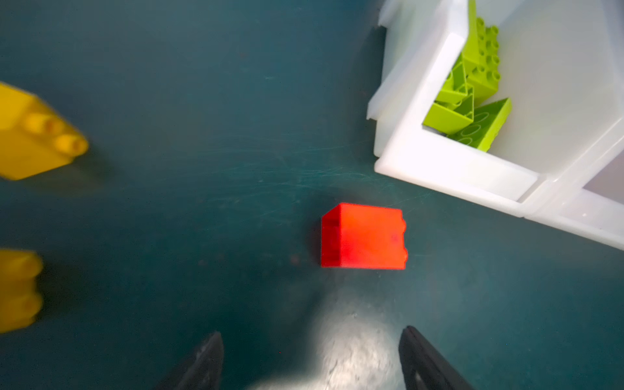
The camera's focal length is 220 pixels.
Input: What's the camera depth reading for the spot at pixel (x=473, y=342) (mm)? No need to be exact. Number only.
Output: 155
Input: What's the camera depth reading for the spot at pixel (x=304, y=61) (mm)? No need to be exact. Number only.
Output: 166
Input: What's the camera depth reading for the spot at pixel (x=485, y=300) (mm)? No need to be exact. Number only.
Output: 164
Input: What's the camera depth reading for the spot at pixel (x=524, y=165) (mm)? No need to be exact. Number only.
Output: 156
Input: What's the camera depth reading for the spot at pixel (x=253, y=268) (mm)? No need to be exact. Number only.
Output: 128
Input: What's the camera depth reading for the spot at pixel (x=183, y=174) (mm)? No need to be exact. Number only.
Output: 129
